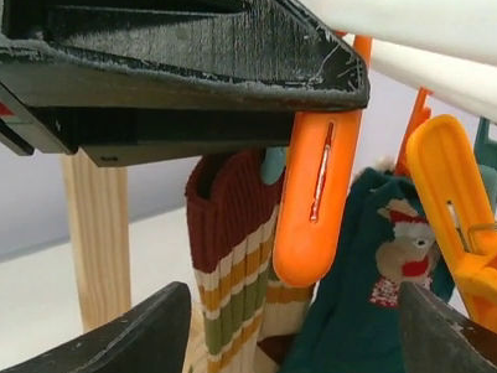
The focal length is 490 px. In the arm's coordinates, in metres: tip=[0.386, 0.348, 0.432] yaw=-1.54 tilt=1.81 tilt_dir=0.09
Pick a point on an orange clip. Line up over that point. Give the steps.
Orange clip: at (321, 154)
Going straight down, the gripper lands at: (293, 293)
Offset right in the picture: about -0.004 m
Offset up in the picture: about -0.003 m
Picture right, in the arm's axes = (cos(yaw), sin(yaw)) = (cos(-1.54), sin(-1.54)) = (0.031, -1.000)
Picture up, in the arm's axes = (-sin(yaw), cos(yaw)) = (1.000, 0.031)
Move = offset right * picture right + offset up * picture up = -0.004 * (0.031, -1.000) + (-0.003) * (1.000, 0.031) = (-0.003, 0.004) m
Target = tip + move = (0.386, 0.348) + (-0.003, 0.004) = (0.383, 0.352) m
Length of the move = sqrt((-0.003)^2 + 0.004^2) = 0.005 m
Already lined up (within 0.02 m)? 0.005 < 0.02, so yes
